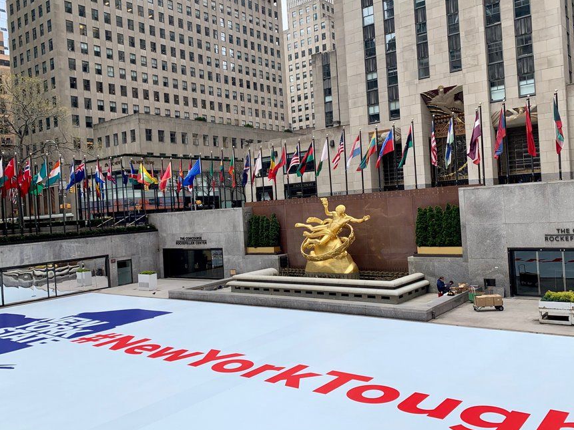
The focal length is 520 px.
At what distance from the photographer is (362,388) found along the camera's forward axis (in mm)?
12838

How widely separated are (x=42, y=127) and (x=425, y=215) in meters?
67.5

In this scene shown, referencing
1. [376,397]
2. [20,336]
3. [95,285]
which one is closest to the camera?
[376,397]

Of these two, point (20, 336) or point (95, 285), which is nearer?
point (20, 336)

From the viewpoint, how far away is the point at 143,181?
36.5m

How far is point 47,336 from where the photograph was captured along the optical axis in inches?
813

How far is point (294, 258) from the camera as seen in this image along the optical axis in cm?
3185

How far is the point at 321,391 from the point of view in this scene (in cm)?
1280

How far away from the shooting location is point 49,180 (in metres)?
33.6

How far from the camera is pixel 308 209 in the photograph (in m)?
31.1

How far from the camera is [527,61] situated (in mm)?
40534

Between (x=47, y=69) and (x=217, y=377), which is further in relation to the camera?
(x=47, y=69)

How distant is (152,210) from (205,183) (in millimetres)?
9103

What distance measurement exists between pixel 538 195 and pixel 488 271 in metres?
4.11

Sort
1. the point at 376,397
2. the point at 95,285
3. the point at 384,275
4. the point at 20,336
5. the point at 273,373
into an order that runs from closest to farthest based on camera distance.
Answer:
the point at 376,397 < the point at 273,373 < the point at 20,336 < the point at 384,275 < the point at 95,285

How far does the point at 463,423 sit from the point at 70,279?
28.0 m

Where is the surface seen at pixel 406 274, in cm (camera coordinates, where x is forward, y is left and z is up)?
(2658, -609, -304)

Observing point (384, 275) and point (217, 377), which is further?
point (384, 275)

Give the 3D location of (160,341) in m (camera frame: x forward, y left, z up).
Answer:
(18.86, 4.58, -4.59)

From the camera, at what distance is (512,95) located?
4118 cm

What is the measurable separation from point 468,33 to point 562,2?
7.00 m

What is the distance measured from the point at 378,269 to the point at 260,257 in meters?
8.02

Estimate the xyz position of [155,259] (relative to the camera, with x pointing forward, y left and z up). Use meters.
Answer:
(38.54, 9.76, -3.31)
